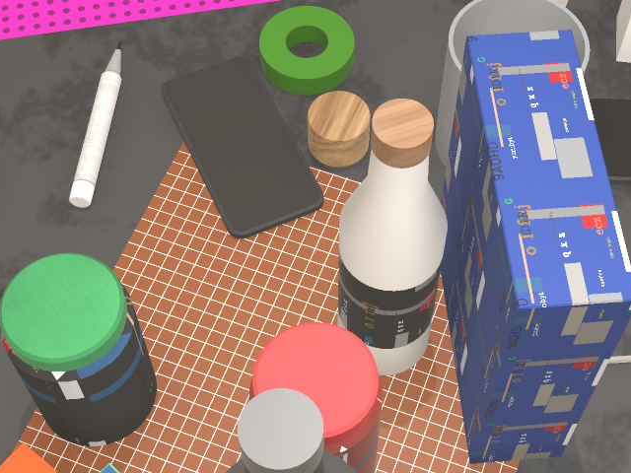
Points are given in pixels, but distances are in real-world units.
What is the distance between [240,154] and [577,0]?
0.303 meters

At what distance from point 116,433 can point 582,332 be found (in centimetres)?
29.9

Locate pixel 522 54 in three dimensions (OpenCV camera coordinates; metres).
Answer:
(0.109, -0.096, 0.600)

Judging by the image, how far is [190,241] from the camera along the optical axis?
0.787m

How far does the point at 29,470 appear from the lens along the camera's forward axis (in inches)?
26.53

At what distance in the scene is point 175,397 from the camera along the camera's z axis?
0.727 meters

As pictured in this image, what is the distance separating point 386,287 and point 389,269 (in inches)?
0.78

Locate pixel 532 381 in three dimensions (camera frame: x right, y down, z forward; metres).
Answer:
(0.115, 0.077, 0.598)

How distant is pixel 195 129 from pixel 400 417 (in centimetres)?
26.0

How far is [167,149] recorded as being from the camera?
0.828 meters

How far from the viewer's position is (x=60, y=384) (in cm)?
62.4

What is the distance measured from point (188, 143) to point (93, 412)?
234mm

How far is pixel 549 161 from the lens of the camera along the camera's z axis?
56.5cm

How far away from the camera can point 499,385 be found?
599mm

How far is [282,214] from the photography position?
78.8 cm

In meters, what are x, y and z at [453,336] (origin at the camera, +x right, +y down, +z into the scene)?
(0.089, 0.065, 0.736)

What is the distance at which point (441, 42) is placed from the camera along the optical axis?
0.878 m
